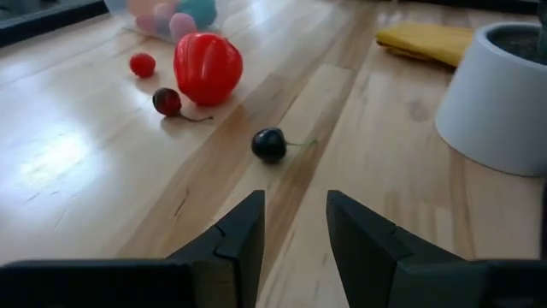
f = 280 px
- Need to know: does aligning with the red pepper require a leftward move of the jaws? Write 1 for yes and 0 for no.
- 1
- Need the vertical delta between the gripper's pointing axis and the dark red cherry in end-effector coordinates.
- Up: 2.0 cm.
- Which way should you move, and how far in each direction, so you point directly at the small red berry?
- Left: 14.3 cm / up: 4.8 cm.
- So is the dark red cherry left of the fingers, or right of them?
- Left.
- How far to go forward till I'm level with the red pepper?
- 13.8 cm.
